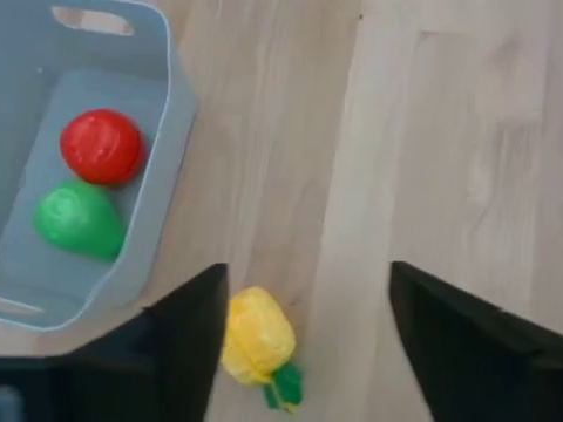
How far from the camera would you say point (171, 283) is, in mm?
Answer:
269
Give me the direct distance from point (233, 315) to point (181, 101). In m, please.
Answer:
0.148
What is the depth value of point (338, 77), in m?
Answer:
0.298
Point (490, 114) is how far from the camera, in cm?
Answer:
28.4
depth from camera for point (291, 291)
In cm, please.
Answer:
26.3
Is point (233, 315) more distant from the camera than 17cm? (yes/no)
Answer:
yes
